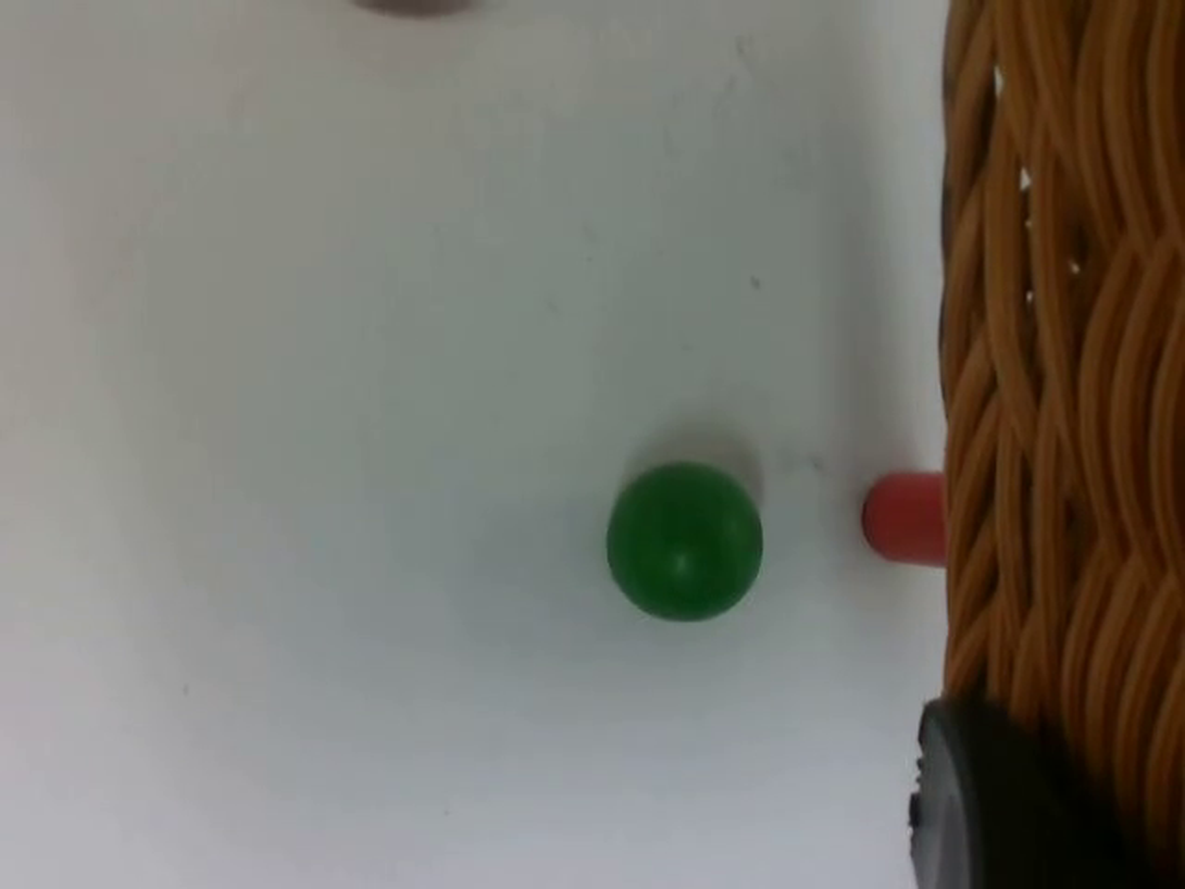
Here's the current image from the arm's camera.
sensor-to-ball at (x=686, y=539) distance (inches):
11.7
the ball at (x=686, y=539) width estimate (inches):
1.7
